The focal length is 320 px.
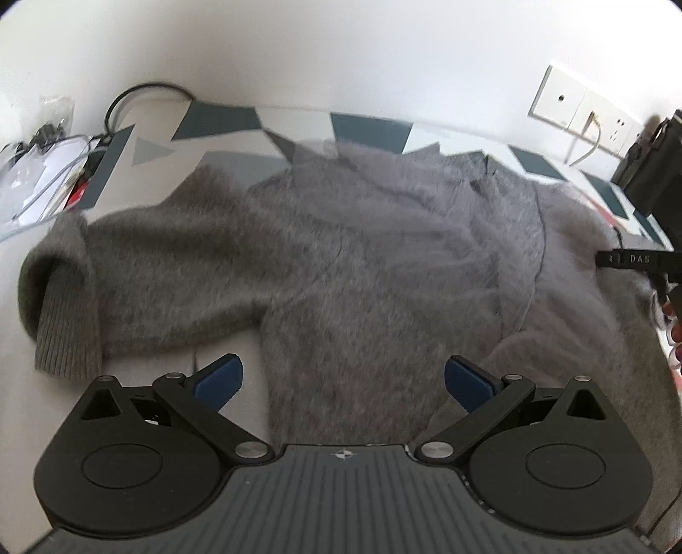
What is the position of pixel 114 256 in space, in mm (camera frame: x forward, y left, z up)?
(194, 172, 19)

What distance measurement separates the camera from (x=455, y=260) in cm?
22.0

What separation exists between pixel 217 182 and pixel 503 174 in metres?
0.30

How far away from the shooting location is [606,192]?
41.7 centimetres

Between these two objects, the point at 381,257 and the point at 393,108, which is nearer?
the point at 381,257

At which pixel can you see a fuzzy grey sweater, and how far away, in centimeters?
(362, 256), 21.4 centimeters

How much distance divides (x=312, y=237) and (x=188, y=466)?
17.7 centimetres

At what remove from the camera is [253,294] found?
0.18 metres

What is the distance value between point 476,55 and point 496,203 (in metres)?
0.22

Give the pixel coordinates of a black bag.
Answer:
(657, 163)

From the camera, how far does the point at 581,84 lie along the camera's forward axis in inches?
12.32

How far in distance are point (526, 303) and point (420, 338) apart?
93mm

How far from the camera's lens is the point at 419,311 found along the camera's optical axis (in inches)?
7.78

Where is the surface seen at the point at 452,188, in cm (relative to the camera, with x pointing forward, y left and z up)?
(28.1, -10.4, 8.9)

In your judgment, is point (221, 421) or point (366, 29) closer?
point (221, 421)

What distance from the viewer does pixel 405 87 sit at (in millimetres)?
351

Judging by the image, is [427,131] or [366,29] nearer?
[366,29]

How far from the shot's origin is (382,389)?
16.6 cm

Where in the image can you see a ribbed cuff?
[64, 336]

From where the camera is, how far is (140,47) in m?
0.25
